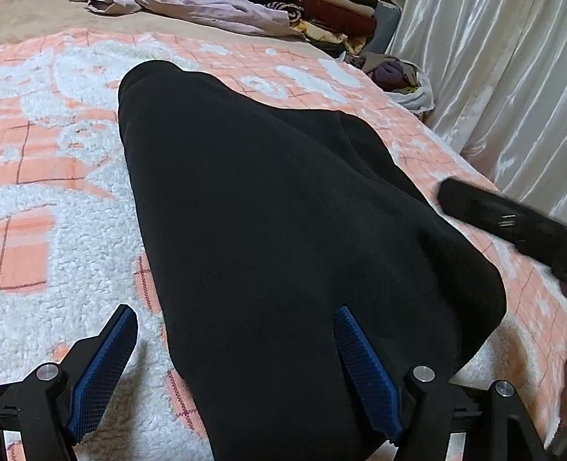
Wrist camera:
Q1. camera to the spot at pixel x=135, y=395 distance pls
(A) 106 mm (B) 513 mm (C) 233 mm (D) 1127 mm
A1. A

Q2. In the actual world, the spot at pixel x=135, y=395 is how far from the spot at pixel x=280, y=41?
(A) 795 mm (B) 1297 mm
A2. A

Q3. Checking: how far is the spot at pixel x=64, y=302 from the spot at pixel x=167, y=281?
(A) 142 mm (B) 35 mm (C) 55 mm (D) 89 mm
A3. C

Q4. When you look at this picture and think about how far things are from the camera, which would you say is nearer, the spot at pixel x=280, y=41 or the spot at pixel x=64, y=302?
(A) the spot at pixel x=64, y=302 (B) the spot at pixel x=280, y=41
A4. A

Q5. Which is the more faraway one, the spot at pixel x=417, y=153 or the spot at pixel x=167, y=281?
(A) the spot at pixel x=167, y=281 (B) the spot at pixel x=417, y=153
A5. B

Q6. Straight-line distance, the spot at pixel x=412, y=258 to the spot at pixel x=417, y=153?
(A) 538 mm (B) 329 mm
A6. B

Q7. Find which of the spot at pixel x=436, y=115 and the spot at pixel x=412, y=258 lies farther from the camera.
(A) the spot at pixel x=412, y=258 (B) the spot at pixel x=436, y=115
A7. B

